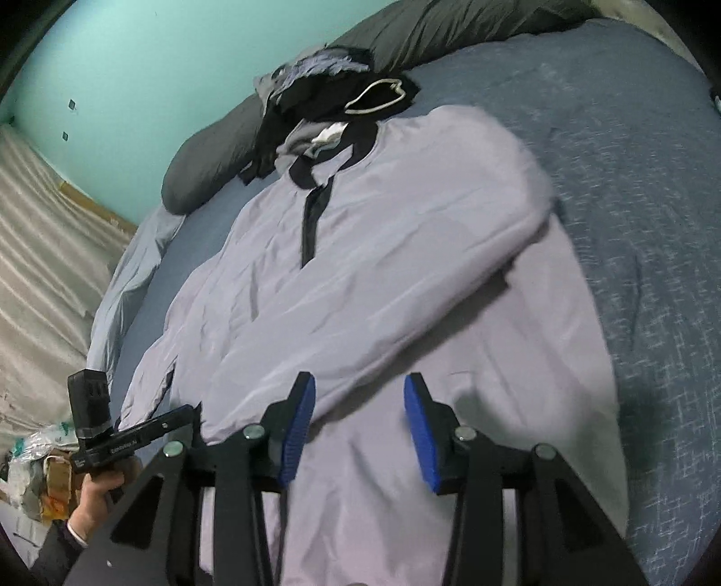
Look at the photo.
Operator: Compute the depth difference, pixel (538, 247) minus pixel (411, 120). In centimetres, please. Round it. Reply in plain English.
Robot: Close to -18 cm.
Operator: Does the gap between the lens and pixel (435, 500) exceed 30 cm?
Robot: no
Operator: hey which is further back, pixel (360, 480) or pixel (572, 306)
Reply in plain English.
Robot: Pixel (360, 480) is the more distant one.
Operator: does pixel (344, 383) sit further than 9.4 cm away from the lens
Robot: yes
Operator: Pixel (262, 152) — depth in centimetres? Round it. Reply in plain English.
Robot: It's 60 cm away.
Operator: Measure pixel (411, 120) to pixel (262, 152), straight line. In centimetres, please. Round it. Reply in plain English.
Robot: Somewhere around 44 cm.
